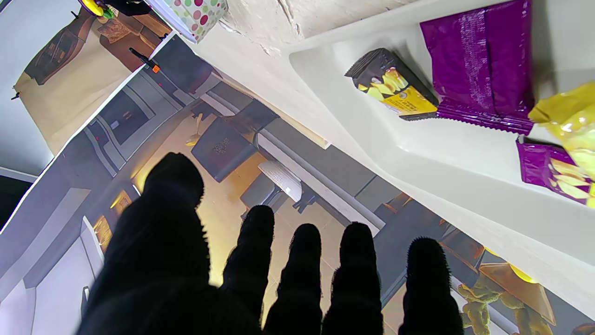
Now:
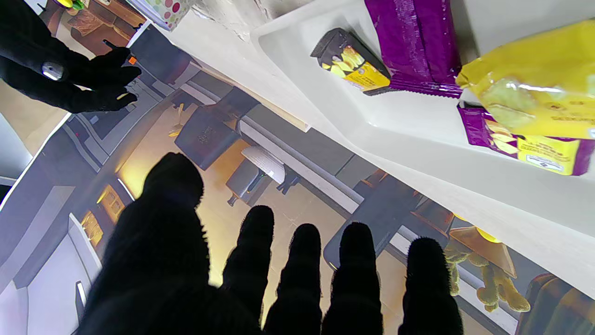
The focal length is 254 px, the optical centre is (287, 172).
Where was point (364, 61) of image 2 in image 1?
[408, 85]
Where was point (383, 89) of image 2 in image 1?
[425, 115]
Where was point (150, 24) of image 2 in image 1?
[176, 34]
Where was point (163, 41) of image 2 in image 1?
[187, 51]
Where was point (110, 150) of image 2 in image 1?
[128, 155]
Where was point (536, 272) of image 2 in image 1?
[579, 321]
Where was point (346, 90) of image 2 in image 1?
[378, 112]
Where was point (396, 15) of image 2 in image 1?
[460, 38]
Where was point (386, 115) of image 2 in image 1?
[421, 141]
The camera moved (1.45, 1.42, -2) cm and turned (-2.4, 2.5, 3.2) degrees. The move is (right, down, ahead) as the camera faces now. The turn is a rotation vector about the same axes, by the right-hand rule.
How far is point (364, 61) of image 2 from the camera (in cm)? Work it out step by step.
In image 1: (408, 85)
Lens distortion: small
With the camera's turn undone = (408, 85) rotated by (2.4, -2.5, -3.2) degrees = (391, 68)
Parallax in x = 391 - 364 = 27 px
Pixels from centre = 391 - 287 = 104 px
Depth = (focal length × move right - pixels from centre × move ahead) / parallax = (254 × 1.45 - 104 × (-2)) / 27 = (368.3 - (-208)) / 27 = 576.3 / 27 = 21.3 cm
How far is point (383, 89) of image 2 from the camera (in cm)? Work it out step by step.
In image 1: (425, 115)
Lens distortion: small
With the camera's turn undone = (425, 115) rotated by (2.4, -2.5, -3.2) degrees = (409, 98)
Parallax in x = 409 - 383 = 26 px
Pixels from centre = 409 - 287 = 122 px
Depth = (focal length × move right - pixels from centre × move ahead) / parallax = (254 × 1.45 - 122 × (-2)) / 26 = (368.3 - (-244)) / 26 = 612.3 / 26 = 23.5 cm
